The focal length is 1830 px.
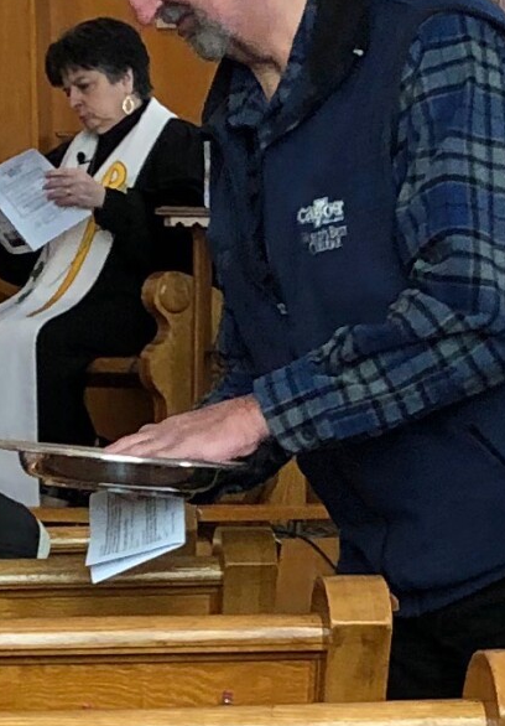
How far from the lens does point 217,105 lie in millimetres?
2061

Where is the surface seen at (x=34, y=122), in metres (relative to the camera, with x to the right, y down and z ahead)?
(-0.78, -0.86, 6.52)

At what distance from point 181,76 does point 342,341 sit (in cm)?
488

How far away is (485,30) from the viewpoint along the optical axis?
180 cm

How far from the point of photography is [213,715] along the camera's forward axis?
1364 millimetres

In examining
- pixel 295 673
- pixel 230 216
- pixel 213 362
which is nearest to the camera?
pixel 295 673

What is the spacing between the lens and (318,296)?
1.90 metres

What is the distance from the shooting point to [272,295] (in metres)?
2.01

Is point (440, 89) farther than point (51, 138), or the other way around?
point (51, 138)

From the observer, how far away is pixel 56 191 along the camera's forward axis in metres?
4.73

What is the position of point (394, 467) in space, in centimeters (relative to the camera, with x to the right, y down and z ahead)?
(15, 11, 189)

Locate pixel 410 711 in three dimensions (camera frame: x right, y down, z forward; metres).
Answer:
(0.12, 0.26, 1.37)

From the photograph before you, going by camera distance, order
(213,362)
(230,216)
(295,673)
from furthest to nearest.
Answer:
(213,362)
(230,216)
(295,673)

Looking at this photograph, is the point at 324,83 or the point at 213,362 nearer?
the point at 324,83

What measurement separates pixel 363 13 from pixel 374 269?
263mm

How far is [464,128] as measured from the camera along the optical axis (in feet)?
5.77

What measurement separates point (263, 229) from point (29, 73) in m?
4.67

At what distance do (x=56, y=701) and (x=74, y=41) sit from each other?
343cm

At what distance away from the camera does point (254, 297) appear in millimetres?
2042

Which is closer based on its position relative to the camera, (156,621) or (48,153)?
(156,621)

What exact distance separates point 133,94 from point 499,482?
3.38 m

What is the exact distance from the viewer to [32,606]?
2.06m

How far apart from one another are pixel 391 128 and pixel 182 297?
2349 mm
